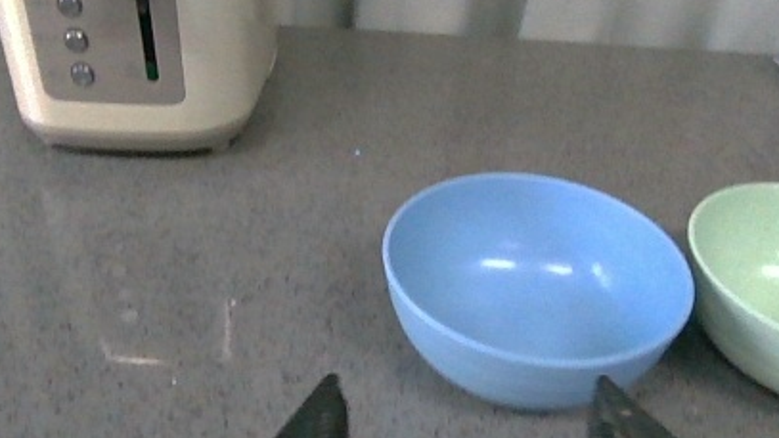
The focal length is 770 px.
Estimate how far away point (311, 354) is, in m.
0.36
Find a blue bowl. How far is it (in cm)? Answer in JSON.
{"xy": [534, 287], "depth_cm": 38.3}
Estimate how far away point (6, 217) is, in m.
0.44
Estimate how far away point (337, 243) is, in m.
0.43
